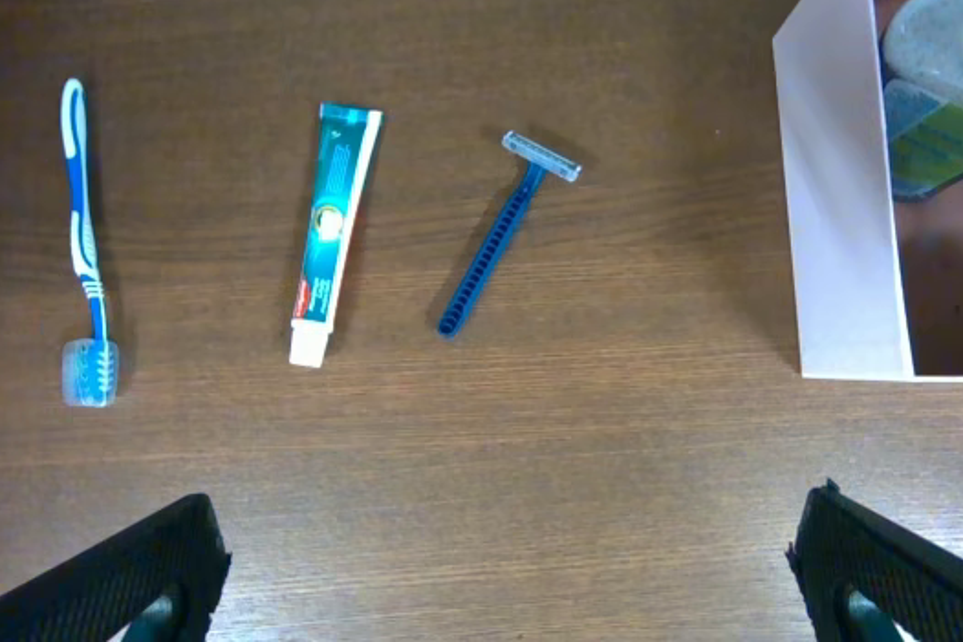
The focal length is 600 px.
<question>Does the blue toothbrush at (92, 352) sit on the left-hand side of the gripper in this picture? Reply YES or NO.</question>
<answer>YES</answer>
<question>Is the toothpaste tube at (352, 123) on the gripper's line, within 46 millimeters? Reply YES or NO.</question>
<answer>NO</answer>
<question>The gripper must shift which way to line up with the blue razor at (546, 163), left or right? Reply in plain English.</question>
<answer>Compared with the jaws, the blue razor at (546, 163) is off to the right.</answer>
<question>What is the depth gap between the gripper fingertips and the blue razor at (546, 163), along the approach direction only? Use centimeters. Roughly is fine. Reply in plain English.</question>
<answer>The axial distance from the jaws to the blue razor at (546, 163) is 25 centimeters.</answer>
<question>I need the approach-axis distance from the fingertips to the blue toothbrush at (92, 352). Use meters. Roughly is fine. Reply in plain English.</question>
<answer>The gripper's remaining advance to be level with the blue toothbrush at (92, 352) is 0.20 meters.</answer>
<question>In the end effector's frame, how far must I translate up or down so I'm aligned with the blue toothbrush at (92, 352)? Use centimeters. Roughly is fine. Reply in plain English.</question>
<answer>In the gripper's frame, the vertical correction needed to align with the blue toothbrush at (92, 352) is 9 centimeters down.</answer>
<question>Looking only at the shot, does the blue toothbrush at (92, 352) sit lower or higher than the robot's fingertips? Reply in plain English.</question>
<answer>The blue toothbrush at (92, 352) is higher in the shot.</answer>
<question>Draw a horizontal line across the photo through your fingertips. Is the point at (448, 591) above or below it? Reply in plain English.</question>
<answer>In the photo, the point at (448, 591) is below the fingertips.</answer>
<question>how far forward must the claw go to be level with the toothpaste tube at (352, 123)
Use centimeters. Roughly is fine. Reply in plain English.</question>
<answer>In the gripper's forward direction, the gap from the tips to the toothpaste tube at (352, 123) measures 27 centimeters.</answer>
